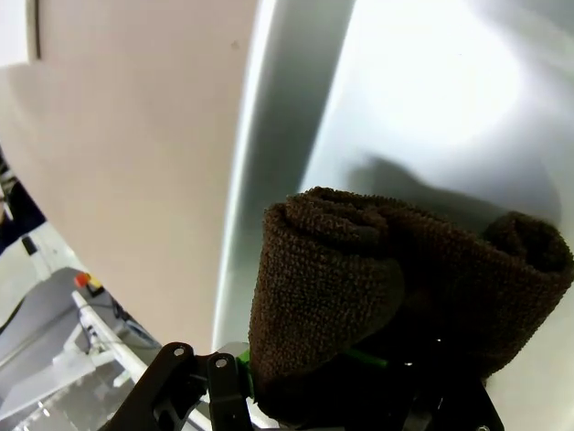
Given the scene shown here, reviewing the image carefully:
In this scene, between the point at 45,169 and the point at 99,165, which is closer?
the point at 99,165

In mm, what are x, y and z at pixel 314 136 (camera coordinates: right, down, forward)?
(10, -28, 116)

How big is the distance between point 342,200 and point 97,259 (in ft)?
1.236

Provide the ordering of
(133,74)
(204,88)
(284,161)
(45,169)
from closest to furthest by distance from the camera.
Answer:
(284,161) < (204,88) < (133,74) < (45,169)

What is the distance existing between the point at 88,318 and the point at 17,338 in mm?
2634

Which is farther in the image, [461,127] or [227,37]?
[227,37]

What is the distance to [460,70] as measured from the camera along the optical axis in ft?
0.259

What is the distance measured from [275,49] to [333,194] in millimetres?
48

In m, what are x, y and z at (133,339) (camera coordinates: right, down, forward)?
(-0.457, 0.366, 0.880)

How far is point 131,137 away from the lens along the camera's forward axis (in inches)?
7.55

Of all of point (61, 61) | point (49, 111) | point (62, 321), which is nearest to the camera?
point (61, 61)

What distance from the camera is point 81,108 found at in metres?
0.218

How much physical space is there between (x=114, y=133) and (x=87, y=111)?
1.71 inches

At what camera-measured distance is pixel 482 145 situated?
86mm

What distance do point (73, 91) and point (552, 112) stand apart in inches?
11.49

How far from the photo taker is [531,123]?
7.3 centimetres

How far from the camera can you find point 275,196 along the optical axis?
0.128 m

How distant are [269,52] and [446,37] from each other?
0.050 metres

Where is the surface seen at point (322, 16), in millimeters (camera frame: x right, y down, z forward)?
(10, -57, 83)

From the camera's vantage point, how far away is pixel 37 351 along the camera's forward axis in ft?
7.864

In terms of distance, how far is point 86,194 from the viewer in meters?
0.290

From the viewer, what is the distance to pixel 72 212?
0.353 m

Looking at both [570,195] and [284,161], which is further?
[284,161]
